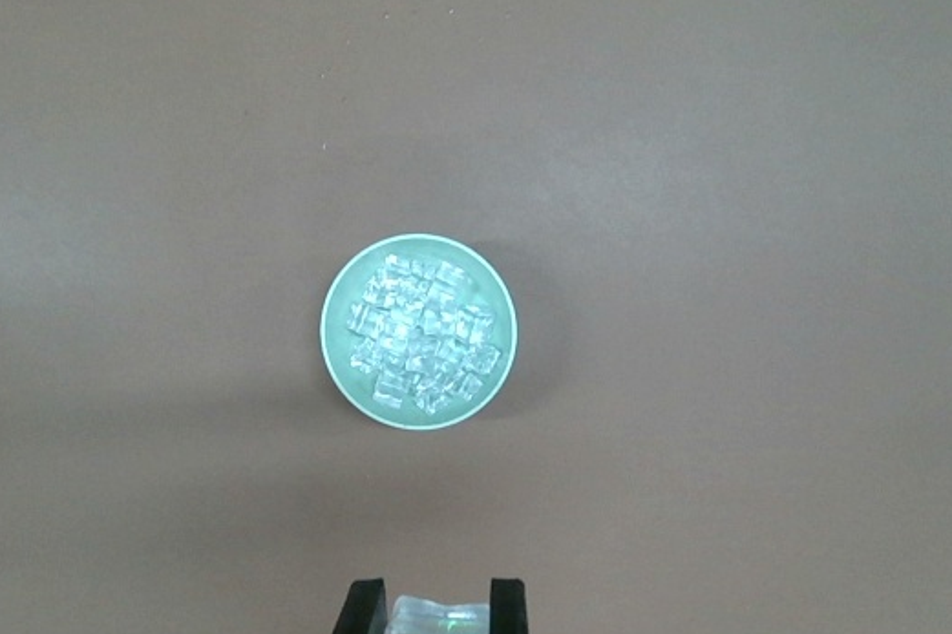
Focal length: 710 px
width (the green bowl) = 135 mm.
